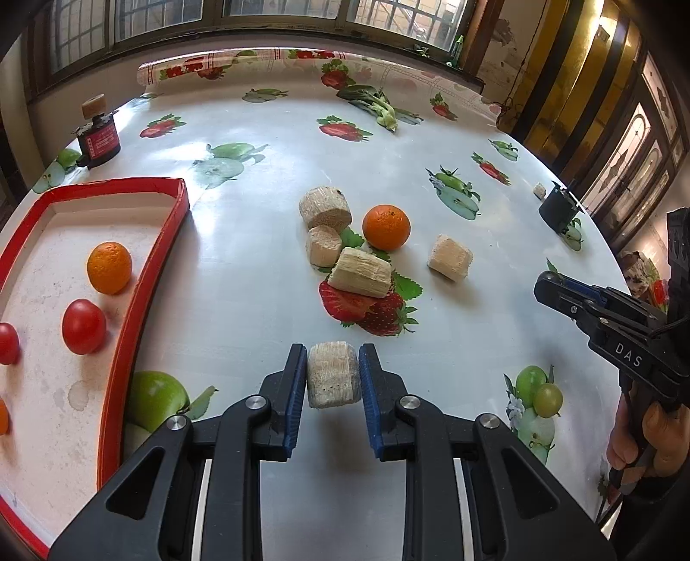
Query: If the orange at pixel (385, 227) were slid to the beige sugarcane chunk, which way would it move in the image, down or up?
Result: Down.
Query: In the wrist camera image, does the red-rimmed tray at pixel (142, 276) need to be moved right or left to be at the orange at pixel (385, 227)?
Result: Right.
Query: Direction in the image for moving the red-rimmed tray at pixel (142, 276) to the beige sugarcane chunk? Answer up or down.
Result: Down.
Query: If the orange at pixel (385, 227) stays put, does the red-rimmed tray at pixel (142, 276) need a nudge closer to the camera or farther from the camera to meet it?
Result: Farther.
